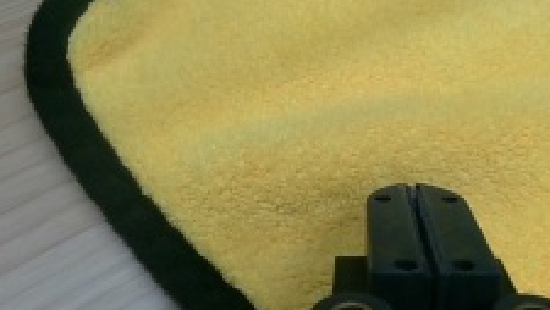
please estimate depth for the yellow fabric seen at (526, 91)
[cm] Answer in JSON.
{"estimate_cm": 13.7}
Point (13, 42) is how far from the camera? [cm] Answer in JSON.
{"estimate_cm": 14.8}
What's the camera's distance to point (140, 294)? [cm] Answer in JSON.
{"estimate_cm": 10.9}
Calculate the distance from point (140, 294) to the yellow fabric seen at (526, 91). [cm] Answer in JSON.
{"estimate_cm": 10.8}
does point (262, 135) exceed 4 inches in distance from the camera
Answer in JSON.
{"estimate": true}
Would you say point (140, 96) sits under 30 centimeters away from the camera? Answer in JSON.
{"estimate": true}
